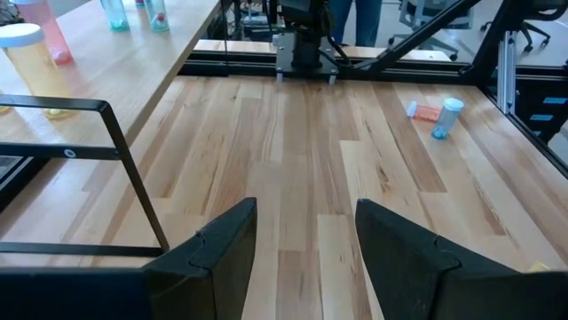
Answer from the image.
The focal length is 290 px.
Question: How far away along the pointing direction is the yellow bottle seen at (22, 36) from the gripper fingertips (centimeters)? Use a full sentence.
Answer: The gripper's remaining advance to be level with the yellow bottle seen at (22, 36) is 10.3 centimeters.

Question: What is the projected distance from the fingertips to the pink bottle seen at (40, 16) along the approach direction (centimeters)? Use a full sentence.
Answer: Depth-wise, along the approach, the pink bottle seen at (40, 16) lies in front of the fingers by 19.1 centimeters.

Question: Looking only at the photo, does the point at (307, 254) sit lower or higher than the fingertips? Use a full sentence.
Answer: The point at (307, 254) is lower in the photo.

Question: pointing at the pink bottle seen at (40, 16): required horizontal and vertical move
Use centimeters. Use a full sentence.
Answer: The planar move that aligns the end effector with the pink bottle seen at (40, 16) is 23.4 centimeters to the left and 9.1 centimeters up.

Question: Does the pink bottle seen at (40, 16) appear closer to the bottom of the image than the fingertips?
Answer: No.

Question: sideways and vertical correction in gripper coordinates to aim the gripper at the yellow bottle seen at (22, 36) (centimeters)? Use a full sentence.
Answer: The in-plane displacement from the gripper axis to the yellow bottle seen at (22, 36) amounts to 18.0 centimeters to the left and 6.8 centimeters up.

